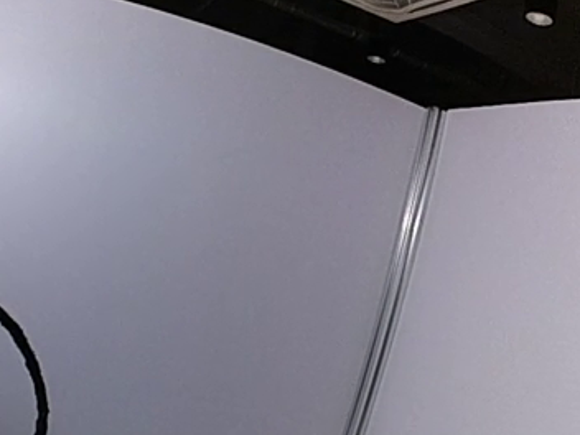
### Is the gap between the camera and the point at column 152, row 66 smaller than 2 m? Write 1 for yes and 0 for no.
1

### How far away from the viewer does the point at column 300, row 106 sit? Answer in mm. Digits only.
948

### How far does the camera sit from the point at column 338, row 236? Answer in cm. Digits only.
99.7

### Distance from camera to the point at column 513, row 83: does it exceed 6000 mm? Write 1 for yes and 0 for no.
0

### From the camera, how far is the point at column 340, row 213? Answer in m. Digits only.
0.995

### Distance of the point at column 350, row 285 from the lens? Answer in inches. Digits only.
40.0

